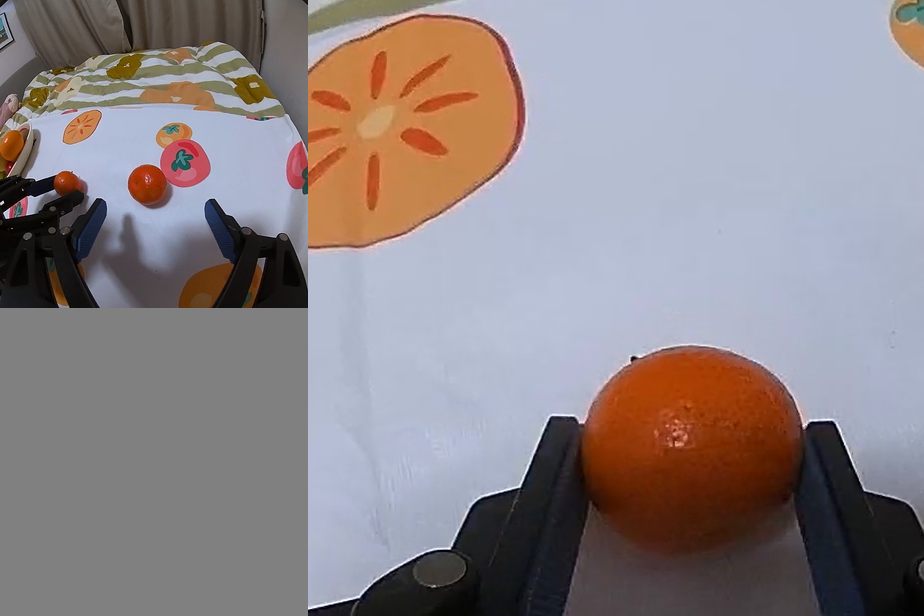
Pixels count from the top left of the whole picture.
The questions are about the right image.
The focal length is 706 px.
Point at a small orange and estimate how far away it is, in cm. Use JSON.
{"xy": [692, 474], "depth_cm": 10.1}
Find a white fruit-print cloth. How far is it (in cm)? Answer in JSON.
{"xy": [698, 199], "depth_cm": 16.3}
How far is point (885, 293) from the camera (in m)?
0.150
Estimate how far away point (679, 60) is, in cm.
18.7
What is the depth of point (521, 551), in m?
0.082
